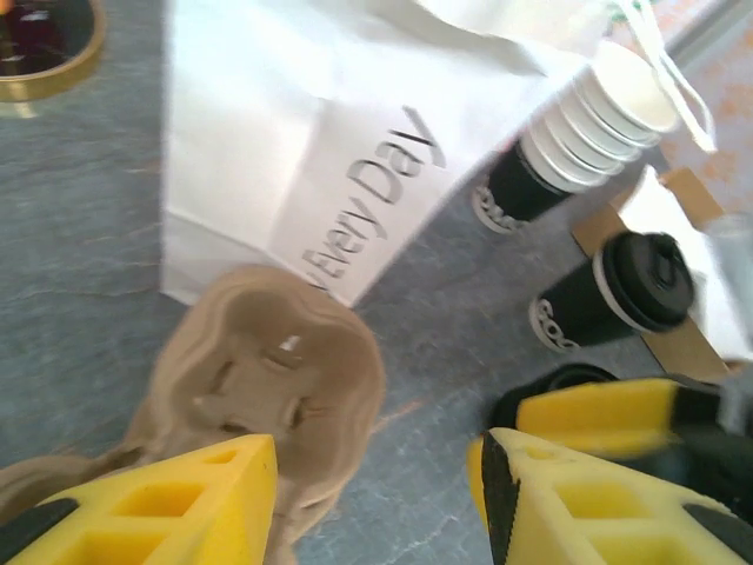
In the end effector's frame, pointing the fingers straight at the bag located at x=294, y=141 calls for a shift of 3.1 centimeters left and 4.4 centimeters up.
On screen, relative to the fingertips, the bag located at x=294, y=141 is higher.
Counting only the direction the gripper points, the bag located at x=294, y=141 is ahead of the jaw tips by 11.0 centimeters.
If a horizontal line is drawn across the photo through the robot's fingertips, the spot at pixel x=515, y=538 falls below it.
